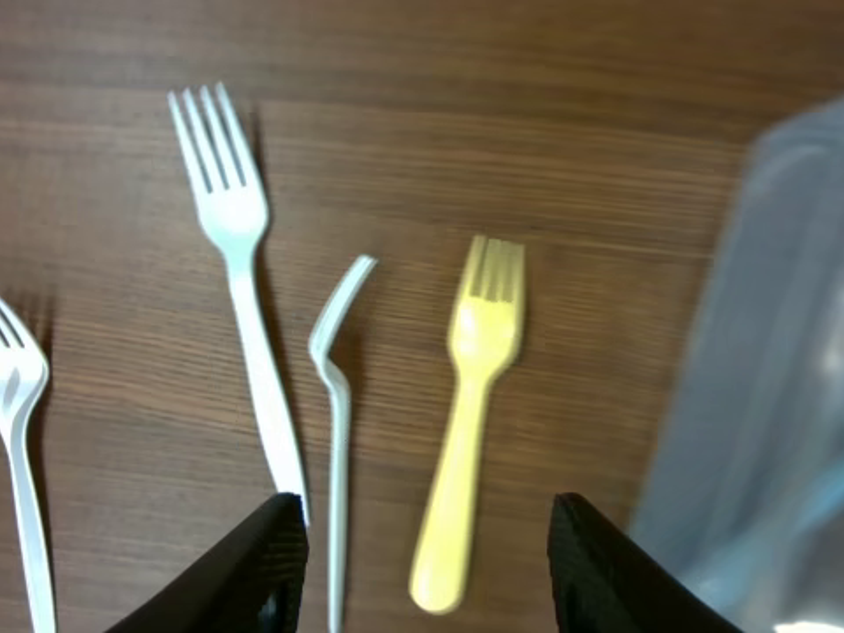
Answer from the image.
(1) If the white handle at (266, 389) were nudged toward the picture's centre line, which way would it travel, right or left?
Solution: right
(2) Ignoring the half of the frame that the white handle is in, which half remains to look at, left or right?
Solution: right
